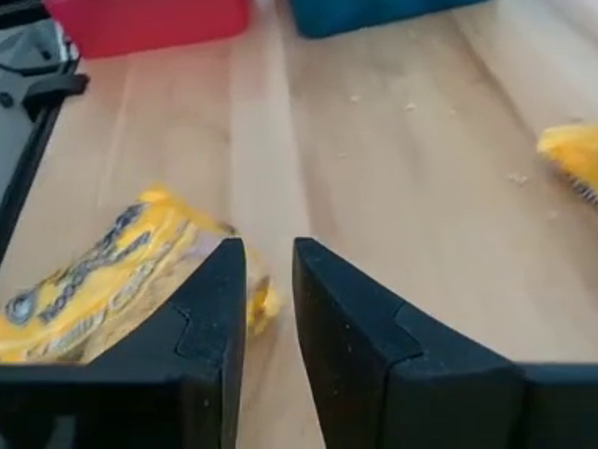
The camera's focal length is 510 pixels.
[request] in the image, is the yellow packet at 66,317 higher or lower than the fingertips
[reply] lower
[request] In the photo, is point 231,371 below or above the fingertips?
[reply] below
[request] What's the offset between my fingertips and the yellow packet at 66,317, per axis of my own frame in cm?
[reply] 8.6 centimeters to the left, then 9.3 centimeters down, then 10.4 centimeters forward
